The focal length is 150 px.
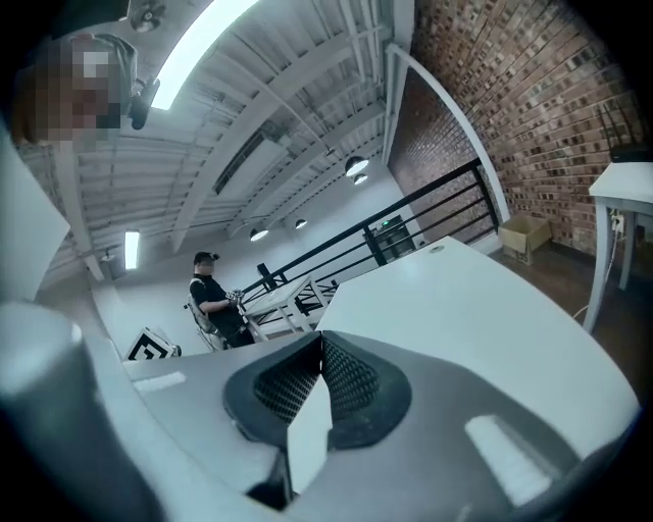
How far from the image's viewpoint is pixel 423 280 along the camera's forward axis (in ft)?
1.388

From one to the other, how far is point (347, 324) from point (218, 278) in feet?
14.069

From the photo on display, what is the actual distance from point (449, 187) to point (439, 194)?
52.8cm

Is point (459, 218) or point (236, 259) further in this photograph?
point (236, 259)

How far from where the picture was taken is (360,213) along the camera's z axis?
16.517 feet

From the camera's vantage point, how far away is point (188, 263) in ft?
10.203

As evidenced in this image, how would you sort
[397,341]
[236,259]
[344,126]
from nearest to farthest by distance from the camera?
1. [397,341]
2. [344,126]
3. [236,259]

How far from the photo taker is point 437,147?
168.3 cm

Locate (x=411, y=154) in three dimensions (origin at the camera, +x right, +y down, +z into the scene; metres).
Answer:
(1.822, -2.154, 2.637)

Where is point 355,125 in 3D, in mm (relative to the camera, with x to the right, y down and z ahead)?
(592, -2514, 2405)

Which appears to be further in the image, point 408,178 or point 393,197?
point 393,197

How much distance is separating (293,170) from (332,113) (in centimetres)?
140.0

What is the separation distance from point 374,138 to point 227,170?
13.211 feet

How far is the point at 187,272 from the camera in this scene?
303.6 cm

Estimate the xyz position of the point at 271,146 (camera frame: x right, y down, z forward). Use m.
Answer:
(-0.751, -1.585, 1.869)

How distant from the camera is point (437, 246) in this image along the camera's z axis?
556 mm

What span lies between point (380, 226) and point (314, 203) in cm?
262.5

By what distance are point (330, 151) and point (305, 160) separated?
2.118ft

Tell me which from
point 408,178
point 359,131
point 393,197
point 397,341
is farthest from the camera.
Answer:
point 393,197

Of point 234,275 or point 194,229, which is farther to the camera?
point 234,275

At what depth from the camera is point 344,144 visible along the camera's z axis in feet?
11.221

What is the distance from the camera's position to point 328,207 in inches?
202.34

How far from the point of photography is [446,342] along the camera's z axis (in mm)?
212
